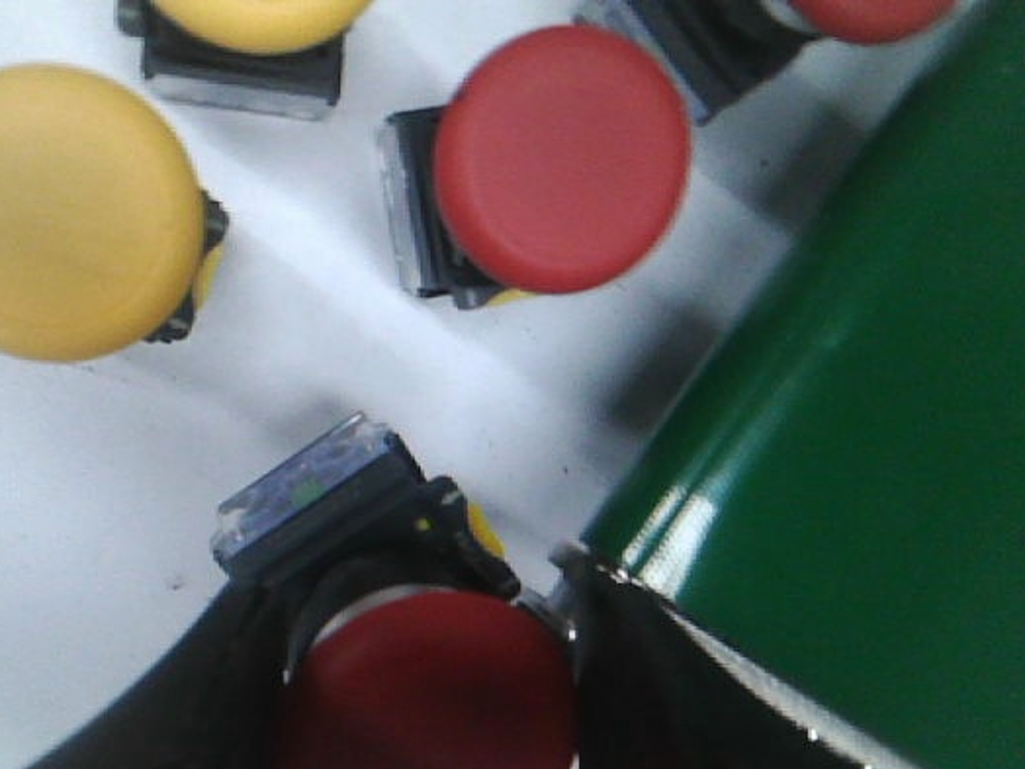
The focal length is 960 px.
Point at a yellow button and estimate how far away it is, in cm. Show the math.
Pixel: (49, 214)
Edge pixels: (49, 65), (49, 359)
Span in the image = 359 - 65 = 294 px
Actual span ≈ 3.8 cm
Distance = focal length × actual span / span in the image = 960 × 3.8 / 294 = 12.4 cm
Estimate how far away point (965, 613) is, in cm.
17.1
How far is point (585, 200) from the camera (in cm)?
14.1
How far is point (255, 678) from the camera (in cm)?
10.3
